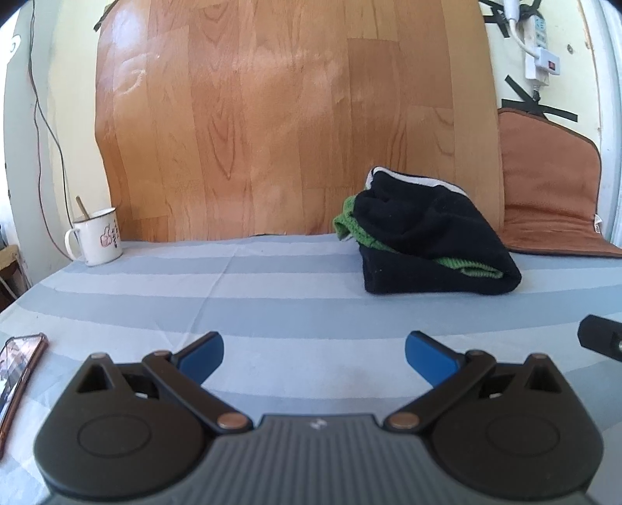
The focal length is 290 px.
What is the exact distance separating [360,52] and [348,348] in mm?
428

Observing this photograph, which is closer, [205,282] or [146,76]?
[205,282]

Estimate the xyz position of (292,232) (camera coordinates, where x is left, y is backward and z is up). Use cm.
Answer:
(4.5, -49.1, 5.9)

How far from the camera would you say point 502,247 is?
25.0cm

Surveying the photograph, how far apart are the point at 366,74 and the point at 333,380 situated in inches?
16.90

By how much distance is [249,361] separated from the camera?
0.199 metres

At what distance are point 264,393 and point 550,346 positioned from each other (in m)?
0.225

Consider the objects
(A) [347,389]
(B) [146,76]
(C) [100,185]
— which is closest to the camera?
(A) [347,389]

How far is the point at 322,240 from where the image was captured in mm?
439

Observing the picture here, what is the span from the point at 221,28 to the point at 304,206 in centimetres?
35.1

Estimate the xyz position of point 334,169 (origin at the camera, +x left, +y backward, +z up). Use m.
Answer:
(-0.026, -0.449, 0.156)

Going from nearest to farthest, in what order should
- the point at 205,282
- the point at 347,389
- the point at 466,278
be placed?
the point at 347,389, the point at 466,278, the point at 205,282

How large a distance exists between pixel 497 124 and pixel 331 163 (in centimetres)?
30.4

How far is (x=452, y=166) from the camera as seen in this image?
43.1 centimetres

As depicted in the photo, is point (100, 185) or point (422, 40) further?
point (100, 185)

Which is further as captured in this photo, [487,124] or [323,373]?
[487,124]

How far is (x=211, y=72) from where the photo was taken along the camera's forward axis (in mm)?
373

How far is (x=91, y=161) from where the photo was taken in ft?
1.489

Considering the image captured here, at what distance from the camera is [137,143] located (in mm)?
425

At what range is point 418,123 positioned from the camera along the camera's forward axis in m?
0.409

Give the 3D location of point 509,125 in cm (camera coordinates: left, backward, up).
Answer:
(-33.5, -38.6, 25.0)

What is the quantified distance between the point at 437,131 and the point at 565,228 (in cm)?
32.8

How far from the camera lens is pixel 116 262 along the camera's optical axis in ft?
1.307
